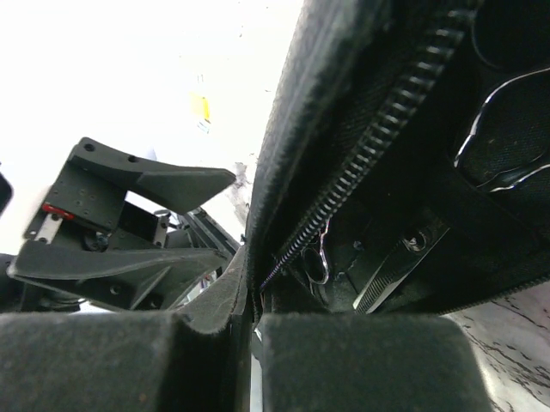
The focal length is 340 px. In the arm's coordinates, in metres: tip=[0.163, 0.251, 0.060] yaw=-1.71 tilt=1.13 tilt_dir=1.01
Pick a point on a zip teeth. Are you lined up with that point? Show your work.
Zip teeth: pixel (411, 89)
Spot straight below the gripper: (342, 227)
Gap right in the picture ~ 0.062 m
Gap up in the picture ~ 0.076 m
Picture right, in the arm's axes = (cos(yaw), sin(yaw)) = (cos(-1.71), sin(-1.71)) = (-0.139, -0.990)
Picture up, in the arm's axes = (-sin(yaw), cos(yaw)) = (0.990, -0.139)
Move = gap right * picture right + gap up * picture up = 0.062 * (-0.139, -0.990) + 0.076 * (0.990, -0.139) = (0.067, -0.072) m
New position = tip + move = (0.163, 0.251) + (0.067, -0.072) = (0.230, 0.179) m
Distance to move = sqrt(0.067**2 + (-0.072)**2) = 0.098 m
Lined up (within 0.02 m)? 0.098 >= 0.02, so no
